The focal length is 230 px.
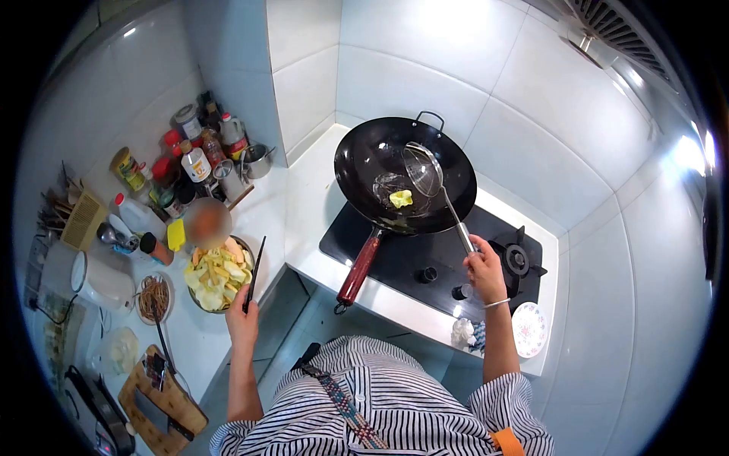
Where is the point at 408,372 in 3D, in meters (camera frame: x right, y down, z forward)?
(0.058, 0.199, 0.275)

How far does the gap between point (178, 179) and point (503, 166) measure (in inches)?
45.78

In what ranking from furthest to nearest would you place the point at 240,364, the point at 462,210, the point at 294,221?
the point at 294,221 → the point at 462,210 → the point at 240,364

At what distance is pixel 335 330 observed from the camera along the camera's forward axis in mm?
1258

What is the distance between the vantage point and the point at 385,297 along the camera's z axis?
61.0 cm

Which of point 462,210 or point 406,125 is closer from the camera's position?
point 462,210

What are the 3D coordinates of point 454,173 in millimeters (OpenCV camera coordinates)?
(229, -141, 562)

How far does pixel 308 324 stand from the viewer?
1224 mm

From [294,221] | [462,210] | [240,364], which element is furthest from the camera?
[294,221]

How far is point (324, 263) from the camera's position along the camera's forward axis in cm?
63.5

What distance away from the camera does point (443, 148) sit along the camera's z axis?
643 millimetres

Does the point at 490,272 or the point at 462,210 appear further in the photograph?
the point at 462,210

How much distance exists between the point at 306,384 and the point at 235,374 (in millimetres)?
161

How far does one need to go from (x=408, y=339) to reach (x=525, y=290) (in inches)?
30.02

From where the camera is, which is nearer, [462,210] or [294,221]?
[462,210]

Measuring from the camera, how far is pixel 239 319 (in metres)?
0.35

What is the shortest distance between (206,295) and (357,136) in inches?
22.55

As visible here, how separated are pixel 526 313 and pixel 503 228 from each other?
1.070 ft

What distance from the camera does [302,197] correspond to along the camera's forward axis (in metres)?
0.73

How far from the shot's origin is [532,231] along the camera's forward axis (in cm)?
80.6

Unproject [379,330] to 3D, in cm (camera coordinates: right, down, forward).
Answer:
(7.1, 56.7, 120.2)

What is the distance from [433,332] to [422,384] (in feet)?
1.14

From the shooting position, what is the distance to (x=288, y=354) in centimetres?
113.3
